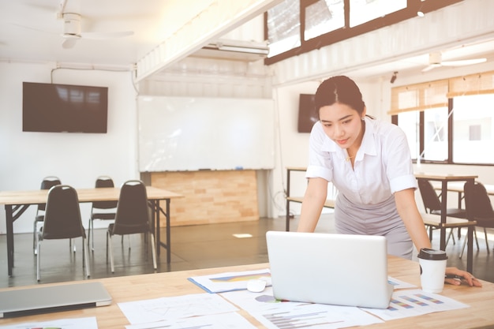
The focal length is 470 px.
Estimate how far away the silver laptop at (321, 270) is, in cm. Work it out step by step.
Opposite edges: (269, 267), (387, 272)
Physical size ≈ 34.6 cm
Apparent size = √((387 - 269)² + (272 - 267)²) = 118 px
Distance from the camera = focal length · physical size / apparent size = 470 · 34.6 / 118 = 137.8 cm
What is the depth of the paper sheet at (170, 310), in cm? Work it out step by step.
Opposite edges: (123, 314), (227, 301)
Physical size ≈ 30.5 cm
Apparent size = √((227 - 123)² + (314 - 301)²) = 105 px
Distance from the camera = focal length · physical size / apparent size = 470 · 30.5 / 105 = 136.5 cm
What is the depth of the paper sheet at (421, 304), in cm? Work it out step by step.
Opposite edges: (362, 308), (467, 306)
Physical size ≈ 31.0 cm
Apparent size = √((467 - 362)² + (308 - 306)²) = 105 px
Distance from the camera = focal length · physical size / apparent size = 470 · 31.0 / 105 = 138.8 cm
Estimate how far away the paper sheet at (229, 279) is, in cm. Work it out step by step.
Opposite edges: (190, 281), (270, 270)
Physical size ≈ 28.8 cm
Apparent size = √((270 - 190)² + (281 - 270)²) = 81 px
Distance from the camera = focal length · physical size / apparent size = 470 · 28.8 / 81 = 167.1 cm
